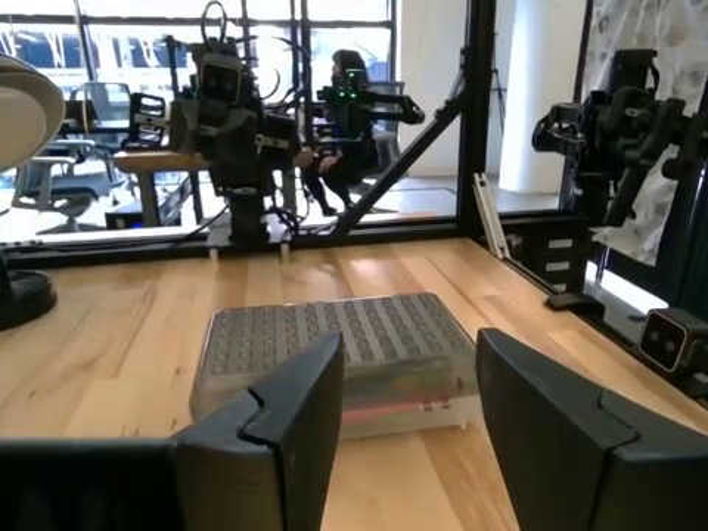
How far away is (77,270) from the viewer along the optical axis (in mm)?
693

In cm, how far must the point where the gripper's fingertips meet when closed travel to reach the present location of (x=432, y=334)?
26.5

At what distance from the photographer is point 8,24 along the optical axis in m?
3.504

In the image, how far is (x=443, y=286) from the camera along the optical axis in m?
0.616

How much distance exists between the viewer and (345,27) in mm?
3703

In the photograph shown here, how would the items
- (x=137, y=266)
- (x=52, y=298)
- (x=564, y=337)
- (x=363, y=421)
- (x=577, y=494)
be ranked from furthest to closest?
(x=137, y=266) → (x=52, y=298) → (x=564, y=337) → (x=363, y=421) → (x=577, y=494)

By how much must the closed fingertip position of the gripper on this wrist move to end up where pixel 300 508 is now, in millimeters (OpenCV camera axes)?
(-21, 15, -41)

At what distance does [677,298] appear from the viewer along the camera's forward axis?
7.484 feet

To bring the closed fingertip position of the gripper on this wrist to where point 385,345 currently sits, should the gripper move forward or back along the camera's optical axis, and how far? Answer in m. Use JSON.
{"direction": "forward", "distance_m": 0.243}

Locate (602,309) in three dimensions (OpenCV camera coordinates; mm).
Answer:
(287, 50, 539)

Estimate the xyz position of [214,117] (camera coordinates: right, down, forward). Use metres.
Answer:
(-0.159, -0.170, 0.552)

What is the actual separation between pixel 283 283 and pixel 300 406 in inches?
22.42

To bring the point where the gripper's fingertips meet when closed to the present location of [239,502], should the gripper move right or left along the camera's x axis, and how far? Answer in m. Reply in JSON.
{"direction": "left", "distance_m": 0.025}

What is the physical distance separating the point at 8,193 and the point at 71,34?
132.4 cm

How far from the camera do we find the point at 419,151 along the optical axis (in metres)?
0.733

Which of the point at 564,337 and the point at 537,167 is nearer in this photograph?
the point at 564,337

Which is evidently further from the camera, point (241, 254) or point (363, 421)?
point (241, 254)

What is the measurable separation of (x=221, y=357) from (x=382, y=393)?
11.6cm

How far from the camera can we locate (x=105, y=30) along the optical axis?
359.8 centimetres

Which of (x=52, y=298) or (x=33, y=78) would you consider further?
(x=52, y=298)

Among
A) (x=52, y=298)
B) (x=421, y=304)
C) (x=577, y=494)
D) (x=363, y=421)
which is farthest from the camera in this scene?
(x=52, y=298)

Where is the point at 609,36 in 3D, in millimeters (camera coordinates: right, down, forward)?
(1401, -1255, 2559)

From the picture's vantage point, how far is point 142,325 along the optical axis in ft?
1.739

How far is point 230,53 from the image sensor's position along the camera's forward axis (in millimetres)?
592

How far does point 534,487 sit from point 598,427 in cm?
2.1

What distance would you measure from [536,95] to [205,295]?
12.175ft

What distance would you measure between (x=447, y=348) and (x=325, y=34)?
12.574 feet
